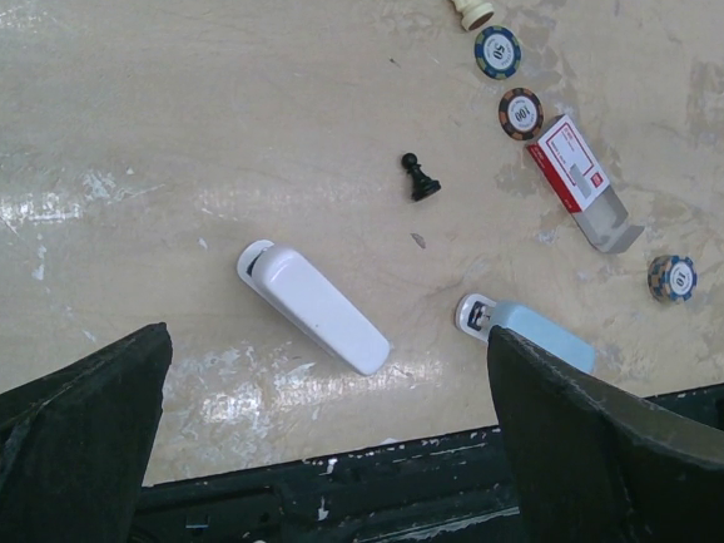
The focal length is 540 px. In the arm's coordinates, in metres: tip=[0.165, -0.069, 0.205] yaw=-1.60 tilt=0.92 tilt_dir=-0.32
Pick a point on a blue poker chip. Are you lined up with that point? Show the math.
Blue poker chip: at (499, 53)
Spot straight below the gripper: (230, 293)
Offset right in the picture: about 0.195 m
Offset up in the picture: about 0.175 m
Picture right, in the arm's axes = (cos(yaw), sin(yaw)) = (cos(-1.60), sin(-1.60)) = (-0.029, -1.000)
Picture up, in the arm's axes = (-sin(yaw), cos(yaw)) = (1.000, -0.029)
Move = offset right * picture right + offset up * picture up = 0.195 * (-0.029, -1.000) + 0.175 * (1.000, -0.029) = (0.169, -0.200) m
Target = tip + move = (0.165, -0.069) + (0.169, -0.200) = (0.334, -0.269) m
Length of the move = sqrt(0.169^2 + (-0.200)^2) = 0.262 m
Lined up (within 0.02 m)? 0.262 >= 0.02, so no
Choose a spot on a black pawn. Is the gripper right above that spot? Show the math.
Black pawn: at (425, 186)
Spot straight below the gripper: (230, 293)
Offset right in the picture: about 0.127 m
Offset up in the picture: about 0.070 m
Picture right, in the arm's axes = (cos(yaw), sin(yaw)) = (cos(-1.60), sin(-1.60)) = (-0.029, -1.000)
Picture up, in the arm's axes = (-sin(yaw), cos(yaw)) = (1.000, -0.029)
Move = offset right * picture right + offset up * picture up = 0.127 * (-0.029, -1.000) + 0.070 * (1.000, -0.029) = (0.066, -0.129) m
Target = tip + move = (0.165, -0.069) + (0.066, -0.129) = (0.231, -0.198) m
Length of the move = sqrt(0.066^2 + (-0.129)^2) = 0.145 m
Lined up (within 0.02 m)? 0.145 >= 0.02, so no
